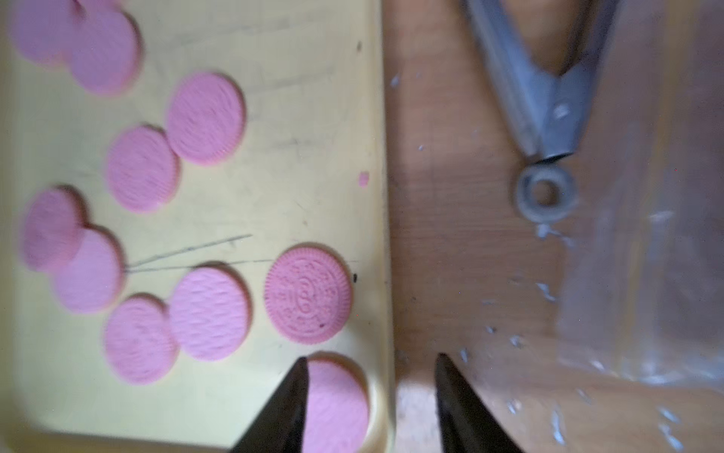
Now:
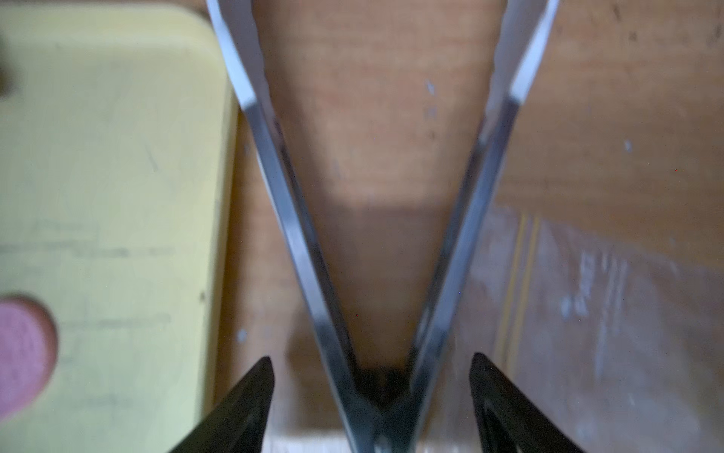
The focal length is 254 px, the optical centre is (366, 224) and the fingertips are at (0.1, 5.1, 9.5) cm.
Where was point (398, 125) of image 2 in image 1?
out of view
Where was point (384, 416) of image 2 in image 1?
[561, 79]
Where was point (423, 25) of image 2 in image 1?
out of view
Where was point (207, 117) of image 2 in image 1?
out of view
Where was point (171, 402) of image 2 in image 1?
[343, 137]
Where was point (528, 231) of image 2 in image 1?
out of view
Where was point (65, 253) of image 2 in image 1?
[237, 33]
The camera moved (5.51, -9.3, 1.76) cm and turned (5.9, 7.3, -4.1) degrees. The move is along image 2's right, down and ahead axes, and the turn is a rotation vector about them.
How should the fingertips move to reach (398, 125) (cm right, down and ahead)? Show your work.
In image 1: out of view, so can't triangulate
Estimated depth ~ 11.6 cm
Right of the camera ~ 1.5 cm
Down from the camera ~ -4.2 cm
Offset = (right, down, depth) - fingertips = (1.5, -4.2, 11.6) - (0.1, 5.1, 9.5) = (1.4, -9.3, 2.1) cm
Between the fingers? no
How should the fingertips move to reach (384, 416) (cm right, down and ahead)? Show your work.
In image 1: (561, 79)
Lens distortion: small, but non-square pixels can throw off triangulation
Estimated depth ~ 8.4 cm
Right of the camera ~ 0.6 cm
Down from the camera ~ 6.0 cm
Offset = (right, down, depth) - fingertips = (0.6, 6.0, 8.4) - (0.1, 5.1, 9.5) = (0.5, 0.9, -1.1) cm
Between the fingers? yes
